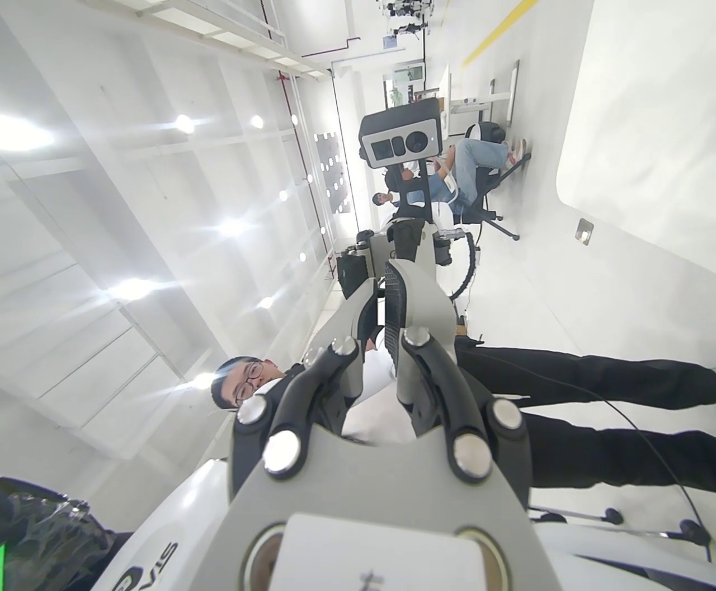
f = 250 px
<question>What's the depth of point 113,154 in this frame? Round it.</question>
<answer>~2.7m</answer>
<question>Point 141,88 is it farther from camera than point 634,40? Reply YES or NO.</question>
<answer>YES</answer>
<question>Tell me the distance from the viewpoint to point 663,91. Round it.</question>
<answer>~0.3m</answer>
